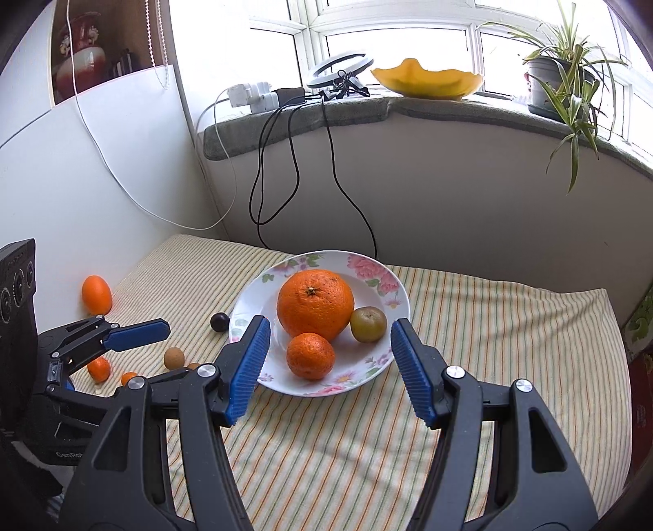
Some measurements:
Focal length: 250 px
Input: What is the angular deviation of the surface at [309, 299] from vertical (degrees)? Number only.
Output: 71
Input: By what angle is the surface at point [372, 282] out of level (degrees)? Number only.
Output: 32
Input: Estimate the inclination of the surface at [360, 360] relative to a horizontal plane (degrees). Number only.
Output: 27
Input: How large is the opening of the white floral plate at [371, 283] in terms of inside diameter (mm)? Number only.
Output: 167
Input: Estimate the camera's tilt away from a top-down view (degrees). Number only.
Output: 50
